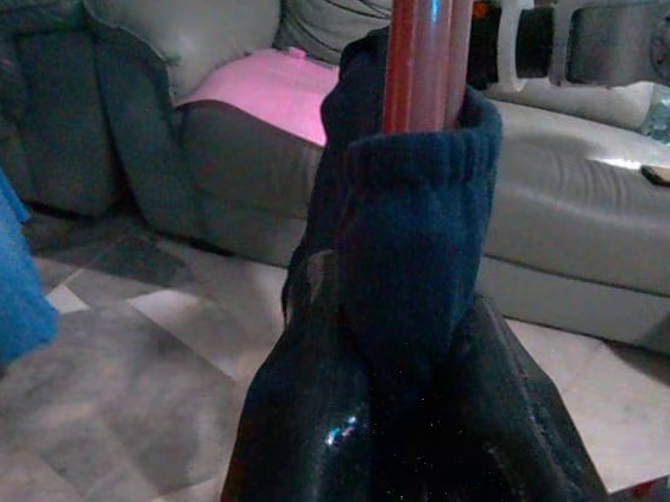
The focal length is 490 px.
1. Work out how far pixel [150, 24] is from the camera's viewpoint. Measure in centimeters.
I'd estimate 87.6 centimeters.
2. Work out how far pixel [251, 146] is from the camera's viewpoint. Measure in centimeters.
I'd estimate 91.9 centimeters.
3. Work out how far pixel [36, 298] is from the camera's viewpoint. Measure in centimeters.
I'd estimate 84.5 centimeters.
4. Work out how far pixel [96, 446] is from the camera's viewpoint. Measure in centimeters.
I'd estimate 82.2 centimeters.
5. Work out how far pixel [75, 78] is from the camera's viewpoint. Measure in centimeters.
I'd estimate 96.8 centimeters.
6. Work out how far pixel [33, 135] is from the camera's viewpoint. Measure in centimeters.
I'd estimate 106.6 centimeters.
